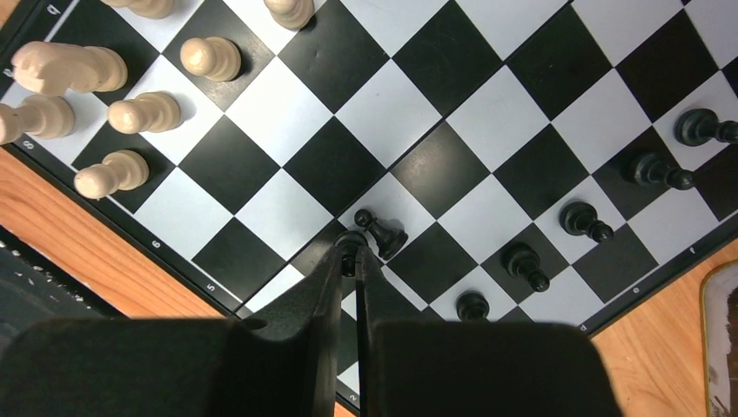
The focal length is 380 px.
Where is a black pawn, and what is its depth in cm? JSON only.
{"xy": [391, 238], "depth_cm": 15.7}
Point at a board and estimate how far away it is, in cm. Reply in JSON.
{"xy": [454, 115], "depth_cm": 15.4}
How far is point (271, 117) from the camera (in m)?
0.152
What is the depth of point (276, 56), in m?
0.145
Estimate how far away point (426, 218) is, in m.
0.168
